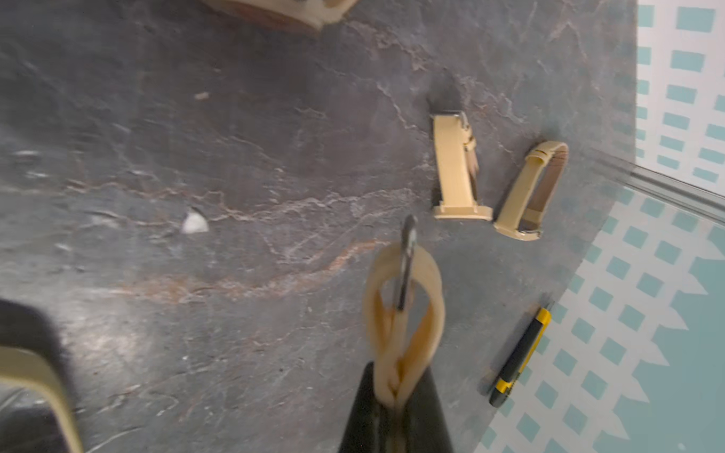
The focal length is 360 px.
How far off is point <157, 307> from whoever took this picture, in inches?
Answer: Approx. 5.4 inches.
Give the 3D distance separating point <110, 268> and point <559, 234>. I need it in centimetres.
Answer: Approx. 43.9 centimetres.
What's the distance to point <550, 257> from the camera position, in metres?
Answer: Approx. 0.438 metres.
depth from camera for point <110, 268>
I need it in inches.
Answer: Approx. 4.8 inches.
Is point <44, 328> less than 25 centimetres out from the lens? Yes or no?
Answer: Yes.
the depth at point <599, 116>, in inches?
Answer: Approx. 13.5 inches.
